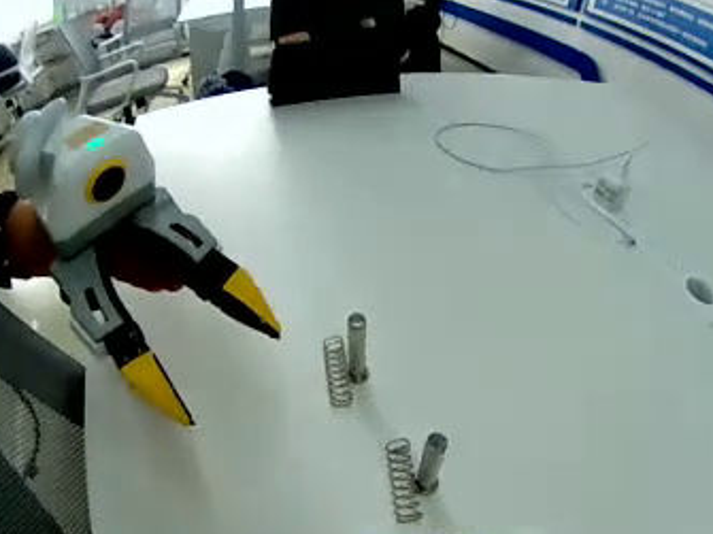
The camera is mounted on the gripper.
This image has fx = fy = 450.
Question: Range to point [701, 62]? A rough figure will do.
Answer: around 64 inches

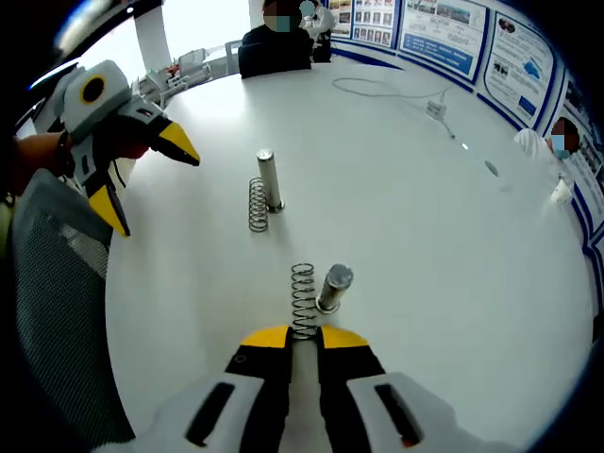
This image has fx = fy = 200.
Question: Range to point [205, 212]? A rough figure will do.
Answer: around 7 inches

